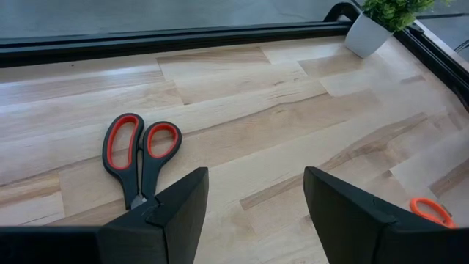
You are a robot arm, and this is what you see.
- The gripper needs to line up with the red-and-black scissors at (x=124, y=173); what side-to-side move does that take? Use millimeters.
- 115 millimeters to the left
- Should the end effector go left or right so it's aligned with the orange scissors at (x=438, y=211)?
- Right
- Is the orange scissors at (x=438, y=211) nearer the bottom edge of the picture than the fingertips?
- Yes
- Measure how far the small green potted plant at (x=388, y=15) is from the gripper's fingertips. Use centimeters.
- About 44.0 centimeters
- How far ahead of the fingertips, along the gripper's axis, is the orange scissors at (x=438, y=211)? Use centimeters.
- About 16.0 centimeters
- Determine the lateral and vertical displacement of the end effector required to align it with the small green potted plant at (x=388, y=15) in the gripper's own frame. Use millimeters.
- 247 millimeters to the right and 109 millimeters up
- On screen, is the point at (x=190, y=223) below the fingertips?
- Yes
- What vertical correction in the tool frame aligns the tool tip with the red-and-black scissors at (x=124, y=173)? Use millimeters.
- 55 millimeters down
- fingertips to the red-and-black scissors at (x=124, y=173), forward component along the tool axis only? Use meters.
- About 0.098 meters
